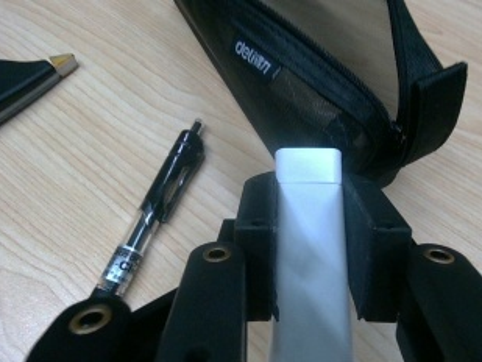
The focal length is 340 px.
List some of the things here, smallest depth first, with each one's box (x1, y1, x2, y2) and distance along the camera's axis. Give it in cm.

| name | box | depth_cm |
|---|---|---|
| black pencil case | [175, 0, 466, 186] | 12.8 |
| black pen | [92, 120, 204, 298] | 16.9 |

